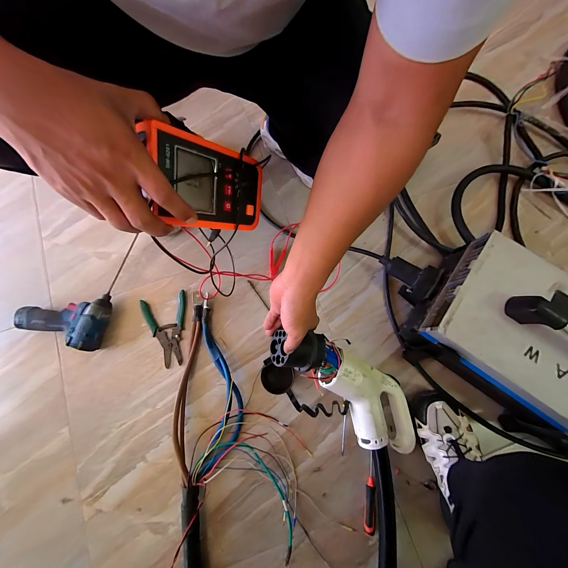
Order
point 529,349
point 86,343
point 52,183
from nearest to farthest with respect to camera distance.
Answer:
point 52,183, point 529,349, point 86,343

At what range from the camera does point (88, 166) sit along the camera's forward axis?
0.198 metres

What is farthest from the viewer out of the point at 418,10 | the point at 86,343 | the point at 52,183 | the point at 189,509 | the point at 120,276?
the point at 120,276

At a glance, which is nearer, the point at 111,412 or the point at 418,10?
the point at 418,10

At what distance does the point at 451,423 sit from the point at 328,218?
49.9cm

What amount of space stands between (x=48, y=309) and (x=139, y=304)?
215mm

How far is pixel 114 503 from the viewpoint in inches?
19.96

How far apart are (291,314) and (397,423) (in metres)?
0.380

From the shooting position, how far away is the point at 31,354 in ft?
1.860

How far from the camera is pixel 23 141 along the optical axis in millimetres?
183

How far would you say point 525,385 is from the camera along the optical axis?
40.8 cm

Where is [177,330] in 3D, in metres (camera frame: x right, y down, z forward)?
(-0.245, 0.108, 0.577)

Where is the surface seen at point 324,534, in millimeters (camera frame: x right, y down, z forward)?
(80, 495, 495)

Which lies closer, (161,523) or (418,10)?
(418,10)

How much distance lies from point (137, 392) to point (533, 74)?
4.795ft

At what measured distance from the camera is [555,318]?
393 millimetres

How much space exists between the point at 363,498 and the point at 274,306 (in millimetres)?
444

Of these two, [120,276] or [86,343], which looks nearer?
[86,343]

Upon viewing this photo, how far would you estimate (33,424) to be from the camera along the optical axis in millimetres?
532

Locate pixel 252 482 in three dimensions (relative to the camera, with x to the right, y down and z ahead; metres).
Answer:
(-0.064, 0.409, 0.515)

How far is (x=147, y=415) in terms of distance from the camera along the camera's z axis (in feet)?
1.771

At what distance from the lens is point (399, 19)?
16.2 cm

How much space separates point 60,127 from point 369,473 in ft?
2.257
